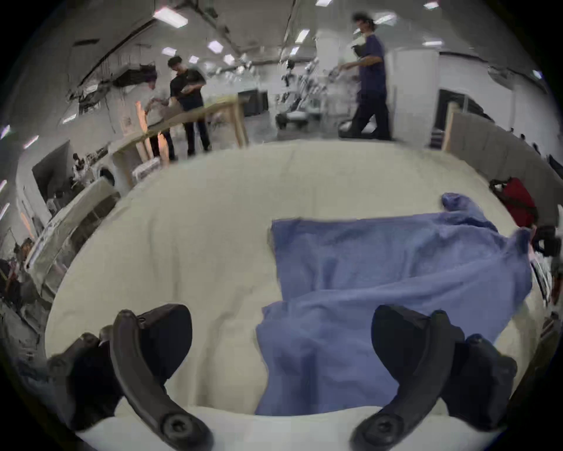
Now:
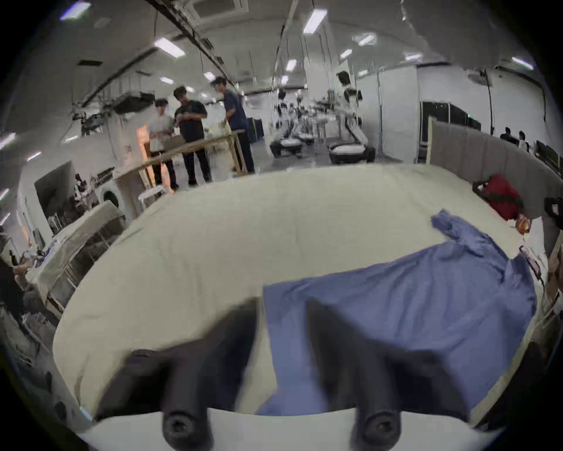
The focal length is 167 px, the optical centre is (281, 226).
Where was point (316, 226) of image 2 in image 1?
[320, 207]
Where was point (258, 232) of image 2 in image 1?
[250, 210]
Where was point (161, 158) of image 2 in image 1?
[158, 129]
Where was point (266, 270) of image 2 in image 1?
[254, 260]
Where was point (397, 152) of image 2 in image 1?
[409, 137]
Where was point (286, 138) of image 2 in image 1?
[292, 110]
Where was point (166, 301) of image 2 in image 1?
[143, 291]
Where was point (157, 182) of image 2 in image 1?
[155, 156]
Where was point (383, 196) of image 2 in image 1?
[397, 179]
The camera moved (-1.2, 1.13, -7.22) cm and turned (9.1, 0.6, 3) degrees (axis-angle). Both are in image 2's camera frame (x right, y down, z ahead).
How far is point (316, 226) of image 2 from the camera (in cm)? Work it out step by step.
In image 1: (320, 207)
Lens distortion: small
With the camera's turn undone = (320, 207) rotated by (-9.1, -0.6, -3) degrees = (318, 232)
Shift in y = 232 − 226 = 6 px, too small to triangulate
Estimated depth ≈ 43.2 cm
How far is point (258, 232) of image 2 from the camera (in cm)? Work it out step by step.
In image 1: (250, 210)
Lens distortion: small
With the camera's turn undone = (250, 210) rotated by (-9.1, -0.6, -3) degrees = (248, 238)
Shift in x = 248 − 258 = -10 px
Pixels from centre = 248 − 281 = -33 px
Depth = (focal length × move right − pixels from centre × move ahead) ÷ shift = (167 × (-1.2) − (-33) × (-7.22)) ÷ (-10) = (-200.4 − 238.26) ÷ (-10) = -438.66 ÷ (-10) = 43.9 cm
